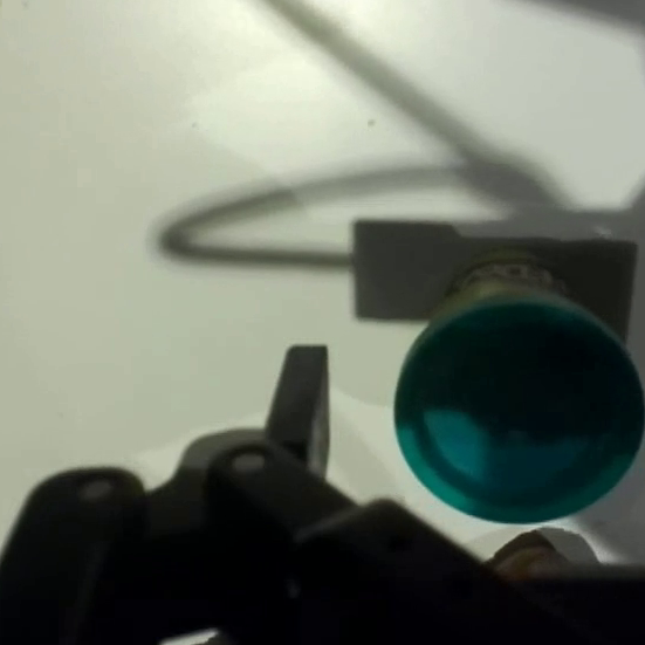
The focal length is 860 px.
the teal-lidded cup @ (517, 389) grip opening (centimetres): 5.2
the teal-lidded cup @ (517, 389) range from camera (centimetres): 17.8
